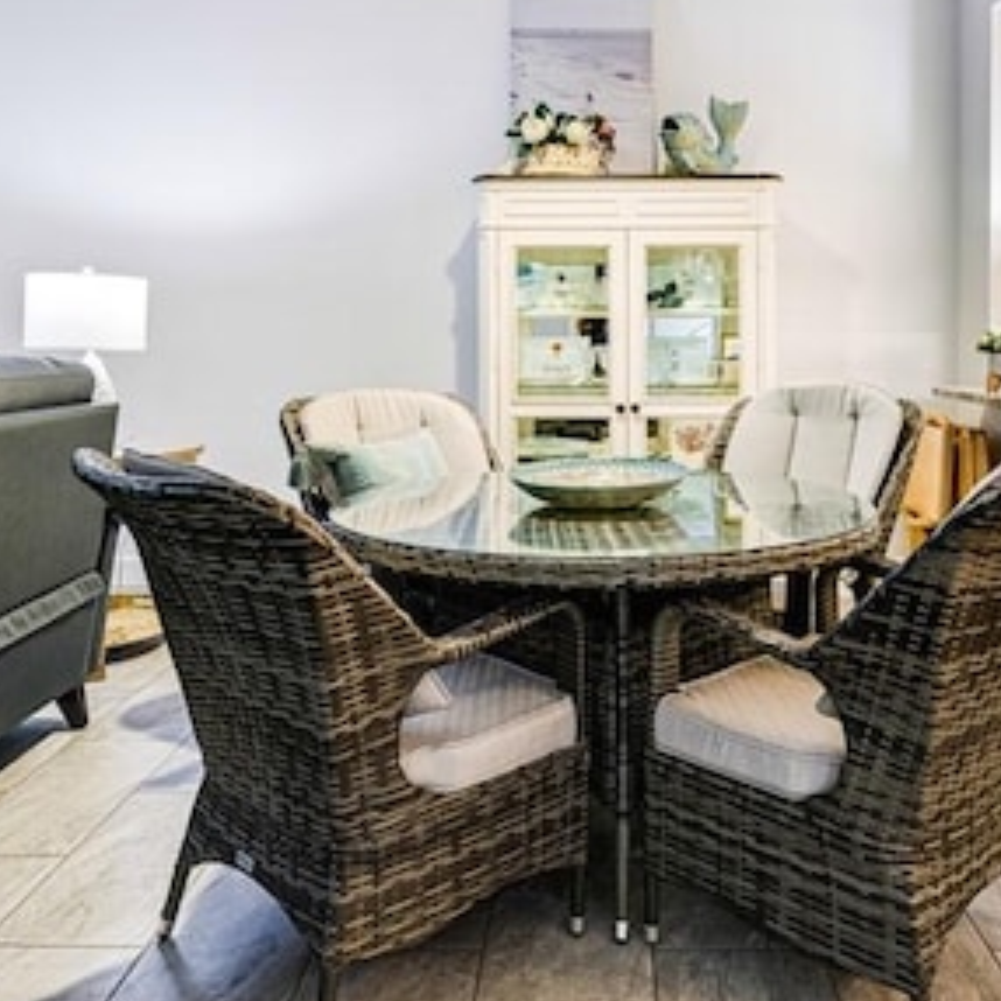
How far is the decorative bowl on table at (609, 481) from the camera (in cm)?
206.1
